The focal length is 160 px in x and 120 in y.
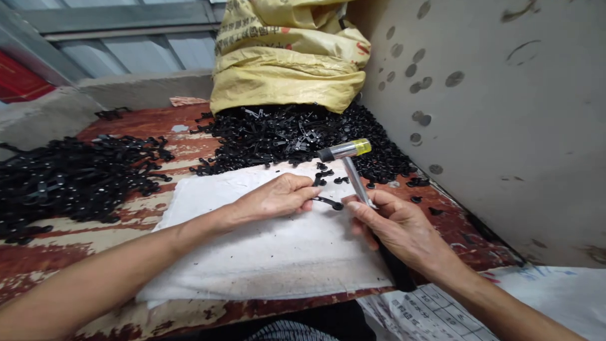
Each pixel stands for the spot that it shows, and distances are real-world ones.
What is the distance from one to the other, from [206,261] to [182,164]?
0.296m

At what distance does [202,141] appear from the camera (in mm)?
437

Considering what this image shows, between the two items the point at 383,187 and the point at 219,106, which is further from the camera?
the point at 219,106

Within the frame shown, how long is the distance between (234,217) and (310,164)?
217 millimetres

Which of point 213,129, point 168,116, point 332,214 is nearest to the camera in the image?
point 332,214

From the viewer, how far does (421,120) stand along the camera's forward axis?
0.319m

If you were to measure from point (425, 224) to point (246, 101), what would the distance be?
17.64 inches

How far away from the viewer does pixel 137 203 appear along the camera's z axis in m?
0.291

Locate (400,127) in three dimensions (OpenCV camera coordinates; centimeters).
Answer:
(22.2, -12.9, 37.3)

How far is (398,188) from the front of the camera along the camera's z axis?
1.044 ft

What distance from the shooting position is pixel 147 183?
0.299 metres

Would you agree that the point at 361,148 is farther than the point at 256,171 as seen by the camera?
No

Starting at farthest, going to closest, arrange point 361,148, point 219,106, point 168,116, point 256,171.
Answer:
point 168,116 > point 219,106 > point 256,171 > point 361,148

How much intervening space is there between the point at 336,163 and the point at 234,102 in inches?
13.22

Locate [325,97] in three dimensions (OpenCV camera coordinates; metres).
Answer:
(0.052, -0.226, 0.367)

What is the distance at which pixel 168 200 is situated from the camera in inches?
11.78

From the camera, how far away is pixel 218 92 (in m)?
0.422

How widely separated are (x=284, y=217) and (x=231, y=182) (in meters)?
0.141

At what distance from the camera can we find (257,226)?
241mm

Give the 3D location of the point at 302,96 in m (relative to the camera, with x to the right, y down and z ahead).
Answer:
(-0.002, -0.221, 0.353)

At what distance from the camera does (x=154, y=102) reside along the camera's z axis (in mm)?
573

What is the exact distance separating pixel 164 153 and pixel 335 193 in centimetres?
44.3

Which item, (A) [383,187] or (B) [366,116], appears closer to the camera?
(A) [383,187]
